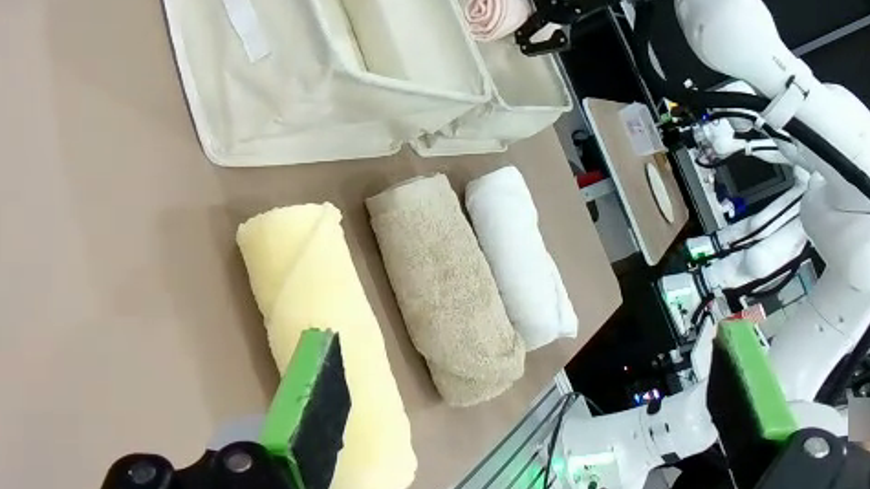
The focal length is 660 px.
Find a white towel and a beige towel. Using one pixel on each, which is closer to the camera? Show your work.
White towel: at (499, 202), depth ≈ 77.8 cm
Beige towel: at (467, 339), depth ≈ 55.8 cm
Comparison: 55.8 < 77.8
Answer: beige towel
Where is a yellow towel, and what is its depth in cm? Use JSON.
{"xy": [304, 279], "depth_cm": 41.7}
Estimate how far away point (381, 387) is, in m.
0.421
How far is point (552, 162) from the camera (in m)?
1.190
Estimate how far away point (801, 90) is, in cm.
71.9
